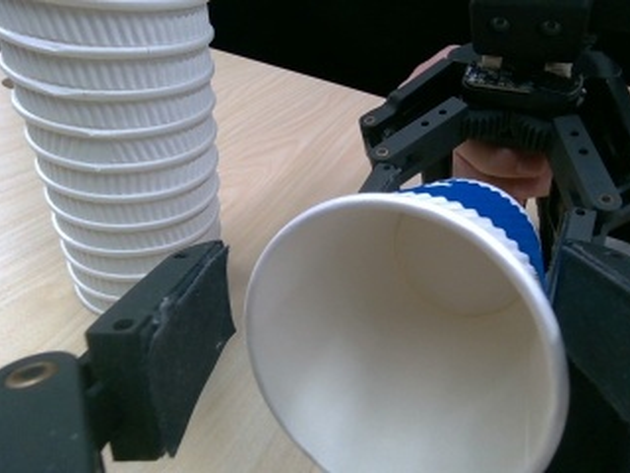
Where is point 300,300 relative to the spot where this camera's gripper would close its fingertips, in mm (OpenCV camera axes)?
(-23, 10, 5)

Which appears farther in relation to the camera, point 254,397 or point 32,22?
point 254,397

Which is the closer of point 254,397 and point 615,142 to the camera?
point 615,142

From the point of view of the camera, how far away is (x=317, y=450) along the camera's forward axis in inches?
4.50

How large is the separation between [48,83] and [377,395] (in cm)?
15.6

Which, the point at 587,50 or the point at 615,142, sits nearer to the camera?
the point at 615,142

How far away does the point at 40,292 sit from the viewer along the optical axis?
0.241m

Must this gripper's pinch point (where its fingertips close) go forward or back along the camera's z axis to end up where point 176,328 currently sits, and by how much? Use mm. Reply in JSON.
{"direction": "back", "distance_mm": 38}

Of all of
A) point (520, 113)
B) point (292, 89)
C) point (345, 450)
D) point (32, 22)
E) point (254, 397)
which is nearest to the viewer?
point (345, 450)

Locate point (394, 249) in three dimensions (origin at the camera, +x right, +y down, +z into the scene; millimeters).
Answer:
(24, 4, 126)

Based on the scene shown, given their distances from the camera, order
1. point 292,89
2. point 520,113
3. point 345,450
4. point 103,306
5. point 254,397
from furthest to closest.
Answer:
1. point 292,89
2. point 103,306
3. point 254,397
4. point 520,113
5. point 345,450

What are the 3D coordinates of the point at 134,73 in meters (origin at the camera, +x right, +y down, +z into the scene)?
(-0.065, -0.059, 0.160)

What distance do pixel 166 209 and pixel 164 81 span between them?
5.6cm

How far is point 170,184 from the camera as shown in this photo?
191 mm

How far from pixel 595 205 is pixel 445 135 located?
2.62 inches

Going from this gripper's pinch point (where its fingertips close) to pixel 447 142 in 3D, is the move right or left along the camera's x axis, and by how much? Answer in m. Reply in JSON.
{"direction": "right", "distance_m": 0.038}

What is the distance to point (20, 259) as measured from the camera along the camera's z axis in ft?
0.851

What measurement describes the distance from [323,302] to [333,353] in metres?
0.016

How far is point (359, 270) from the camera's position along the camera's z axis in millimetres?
123

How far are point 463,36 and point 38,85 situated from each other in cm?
53.5

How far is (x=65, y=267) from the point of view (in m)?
0.258

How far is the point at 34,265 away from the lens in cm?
25.7

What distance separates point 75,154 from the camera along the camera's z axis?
0.175 metres

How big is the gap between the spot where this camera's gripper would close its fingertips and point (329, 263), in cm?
1.6

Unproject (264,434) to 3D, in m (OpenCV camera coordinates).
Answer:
(-0.022, 0.087, 0.189)

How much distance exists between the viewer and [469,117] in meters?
0.177

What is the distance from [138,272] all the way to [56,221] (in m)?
0.044
